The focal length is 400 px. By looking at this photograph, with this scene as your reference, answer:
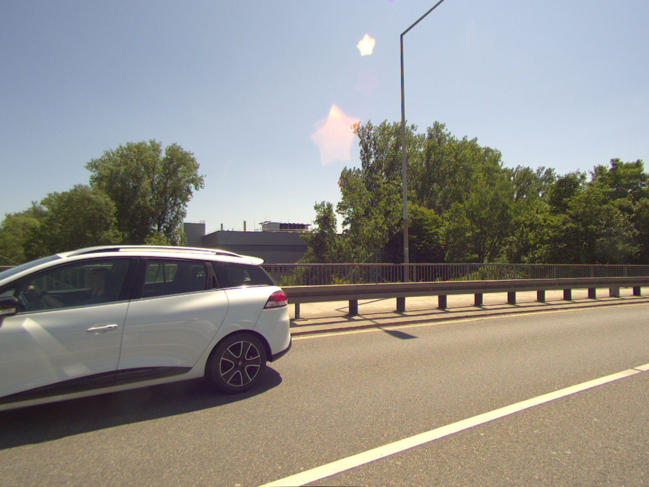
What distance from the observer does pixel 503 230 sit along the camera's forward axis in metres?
42.9

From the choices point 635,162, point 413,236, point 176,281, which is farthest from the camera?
point 413,236

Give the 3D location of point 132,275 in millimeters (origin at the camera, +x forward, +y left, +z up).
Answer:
(3985, 1928, -313)

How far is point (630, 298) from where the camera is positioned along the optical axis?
1271 centimetres

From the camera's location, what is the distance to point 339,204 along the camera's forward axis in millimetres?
43426

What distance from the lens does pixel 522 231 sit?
38.1 m

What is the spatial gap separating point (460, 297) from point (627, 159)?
1130 inches

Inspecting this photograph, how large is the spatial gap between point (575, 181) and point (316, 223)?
2516cm

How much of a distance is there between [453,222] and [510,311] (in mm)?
38064

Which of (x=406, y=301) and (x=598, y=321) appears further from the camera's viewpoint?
(x=406, y=301)

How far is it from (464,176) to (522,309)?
210ft

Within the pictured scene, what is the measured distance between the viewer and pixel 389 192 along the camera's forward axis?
171 feet

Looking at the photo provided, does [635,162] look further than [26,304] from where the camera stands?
Yes

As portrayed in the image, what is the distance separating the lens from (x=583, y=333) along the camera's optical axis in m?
7.23

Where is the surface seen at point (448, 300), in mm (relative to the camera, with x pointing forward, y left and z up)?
(10634, -3291, -1458)

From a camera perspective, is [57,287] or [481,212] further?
[481,212]

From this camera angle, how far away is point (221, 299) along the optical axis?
406cm

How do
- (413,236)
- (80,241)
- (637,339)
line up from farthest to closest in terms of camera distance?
(80,241)
(413,236)
(637,339)

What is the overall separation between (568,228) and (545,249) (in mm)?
2682

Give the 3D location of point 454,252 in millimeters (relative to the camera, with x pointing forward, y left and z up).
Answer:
(51188, -16689, -1083)

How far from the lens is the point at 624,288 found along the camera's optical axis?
15432 mm

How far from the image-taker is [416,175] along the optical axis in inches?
2961

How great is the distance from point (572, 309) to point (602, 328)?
103 inches
